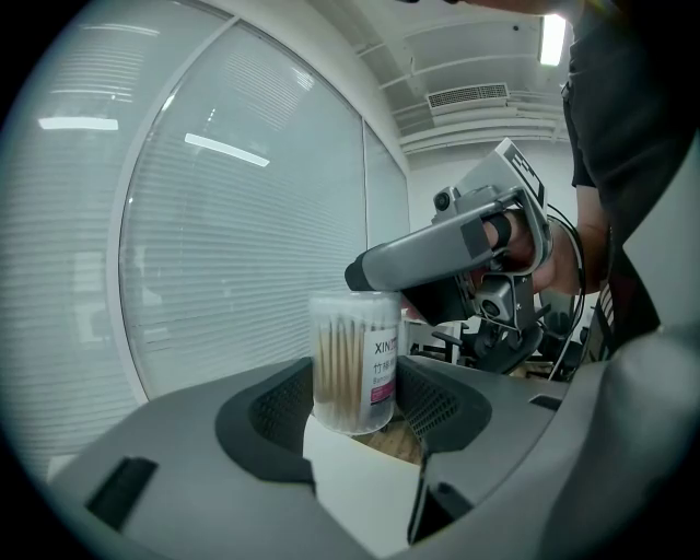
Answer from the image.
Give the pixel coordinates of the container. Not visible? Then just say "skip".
[353, 377]
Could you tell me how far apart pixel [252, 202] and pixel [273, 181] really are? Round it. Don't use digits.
twelve centimetres
